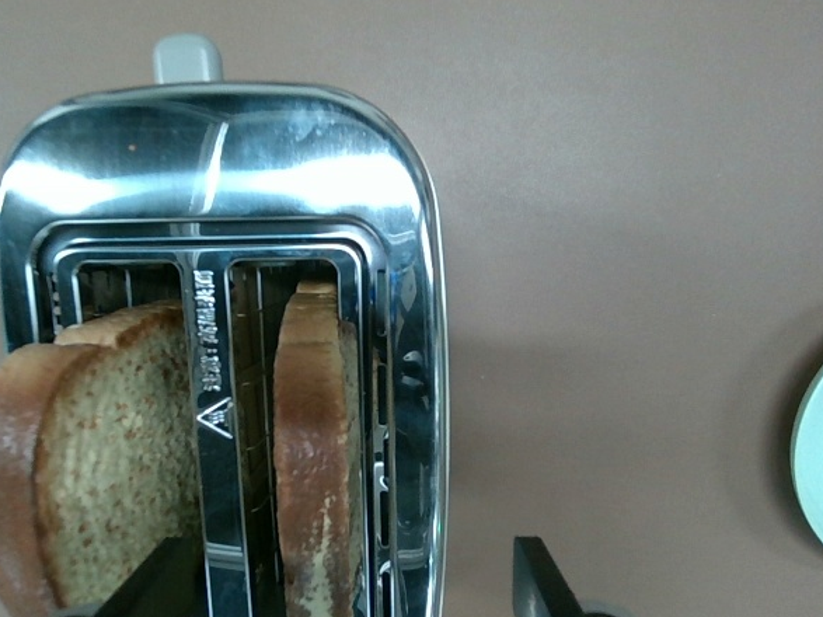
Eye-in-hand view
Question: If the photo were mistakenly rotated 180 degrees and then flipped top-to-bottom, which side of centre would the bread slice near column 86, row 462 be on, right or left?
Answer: Right

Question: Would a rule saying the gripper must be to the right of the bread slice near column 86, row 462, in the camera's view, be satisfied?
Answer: Yes

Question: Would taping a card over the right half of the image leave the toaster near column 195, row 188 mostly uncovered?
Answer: Yes

